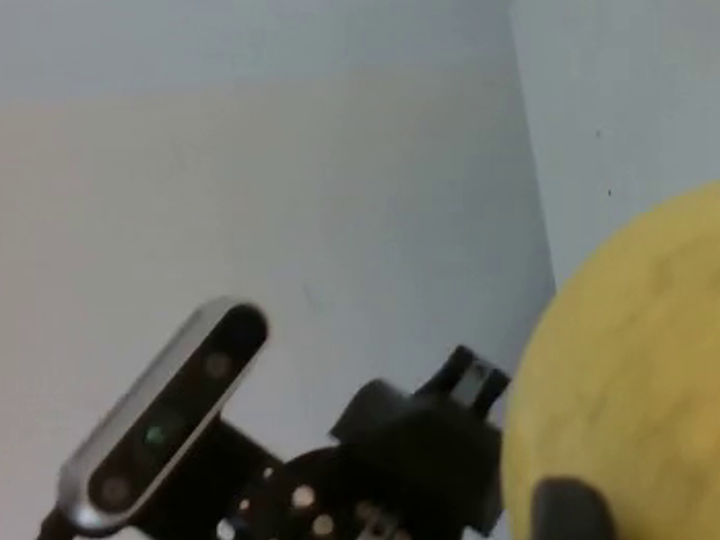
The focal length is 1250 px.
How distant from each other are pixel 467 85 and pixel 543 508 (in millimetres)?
1484

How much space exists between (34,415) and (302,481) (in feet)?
3.799

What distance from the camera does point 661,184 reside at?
3.065 feet

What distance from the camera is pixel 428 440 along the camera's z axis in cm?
37.6

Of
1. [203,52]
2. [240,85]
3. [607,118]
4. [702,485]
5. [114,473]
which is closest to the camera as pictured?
[702,485]

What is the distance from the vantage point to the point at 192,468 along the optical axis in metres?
0.398

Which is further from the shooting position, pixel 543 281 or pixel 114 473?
pixel 543 281

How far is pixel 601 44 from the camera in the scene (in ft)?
3.411

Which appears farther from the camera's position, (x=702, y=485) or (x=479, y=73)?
(x=479, y=73)

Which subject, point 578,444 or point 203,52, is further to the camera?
point 203,52

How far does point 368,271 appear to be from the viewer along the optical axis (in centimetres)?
154.7

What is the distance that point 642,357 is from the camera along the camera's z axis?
11.4 centimetres

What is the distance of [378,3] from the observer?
1.266 m

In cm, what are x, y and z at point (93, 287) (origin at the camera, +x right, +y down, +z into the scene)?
(-30.8, 2.0, 149.0)

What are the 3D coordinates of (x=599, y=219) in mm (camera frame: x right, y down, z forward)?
(217, -46, 1124)

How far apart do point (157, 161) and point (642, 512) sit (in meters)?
1.433

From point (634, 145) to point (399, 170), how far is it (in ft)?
1.951

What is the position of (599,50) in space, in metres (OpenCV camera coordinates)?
(0.203, -0.187, 1.049)

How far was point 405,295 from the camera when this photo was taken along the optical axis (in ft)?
5.087

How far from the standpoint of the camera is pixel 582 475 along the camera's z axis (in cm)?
11.5

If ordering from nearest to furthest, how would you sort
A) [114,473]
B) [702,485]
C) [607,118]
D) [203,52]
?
[702,485] < [114,473] < [607,118] < [203,52]

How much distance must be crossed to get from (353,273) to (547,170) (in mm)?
337

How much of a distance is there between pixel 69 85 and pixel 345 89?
13.12 inches
